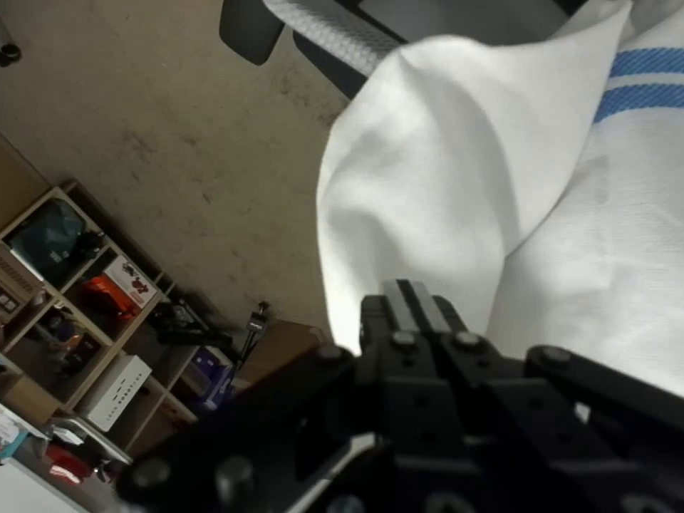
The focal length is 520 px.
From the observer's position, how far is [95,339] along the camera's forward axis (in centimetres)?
230.8

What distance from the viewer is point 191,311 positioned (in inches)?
103.42

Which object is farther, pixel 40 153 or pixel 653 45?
pixel 40 153

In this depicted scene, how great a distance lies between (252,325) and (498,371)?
2.31m

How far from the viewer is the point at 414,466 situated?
0.08 metres

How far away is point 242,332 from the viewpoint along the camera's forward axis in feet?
8.65

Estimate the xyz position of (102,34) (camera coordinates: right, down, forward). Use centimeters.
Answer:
(-76.2, -70.9, 161.8)

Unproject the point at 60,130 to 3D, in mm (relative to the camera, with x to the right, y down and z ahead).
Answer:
(-1139, -509, 2039)

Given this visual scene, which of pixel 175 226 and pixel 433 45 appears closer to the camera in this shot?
pixel 433 45

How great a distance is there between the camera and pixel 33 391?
1.97 metres

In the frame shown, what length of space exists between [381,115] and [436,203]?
39 millimetres

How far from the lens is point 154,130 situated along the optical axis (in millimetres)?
1840

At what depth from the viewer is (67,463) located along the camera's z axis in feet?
6.92

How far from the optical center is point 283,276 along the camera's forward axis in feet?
7.02

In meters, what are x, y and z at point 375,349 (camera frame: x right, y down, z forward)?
(0.008, 0.024, 0.135)

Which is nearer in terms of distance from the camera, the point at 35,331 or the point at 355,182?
the point at 355,182

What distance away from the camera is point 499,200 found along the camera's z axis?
201 millimetres

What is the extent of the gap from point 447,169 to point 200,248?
2.17m

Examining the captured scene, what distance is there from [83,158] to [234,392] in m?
1.36

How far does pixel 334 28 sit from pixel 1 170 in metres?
2.35

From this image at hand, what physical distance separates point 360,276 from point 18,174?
2.43 metres

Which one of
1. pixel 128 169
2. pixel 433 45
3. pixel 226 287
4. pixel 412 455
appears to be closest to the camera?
pixel 412 455

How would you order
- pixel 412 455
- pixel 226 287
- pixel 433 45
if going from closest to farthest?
pixel 412 455 → pixel 433 45 → pixel 226 287
